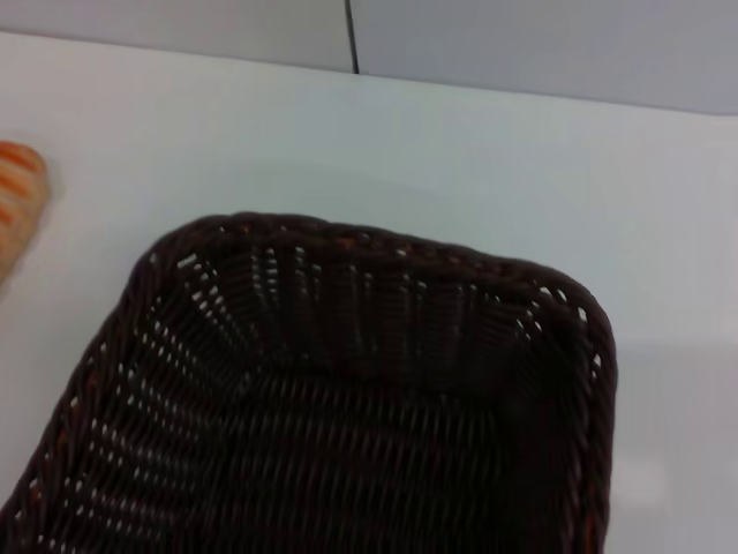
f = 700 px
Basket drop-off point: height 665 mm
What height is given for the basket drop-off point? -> 665 mm
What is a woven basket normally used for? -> Holding or carrying items
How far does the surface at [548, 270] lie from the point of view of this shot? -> about 0.274 metres
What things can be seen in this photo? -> A dark brown woven basket and part of a bread-like item on a white surface.
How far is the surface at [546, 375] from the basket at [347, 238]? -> about 0.098 metres
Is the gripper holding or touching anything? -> No gripper fingers are visible, and nothing is seen being held.
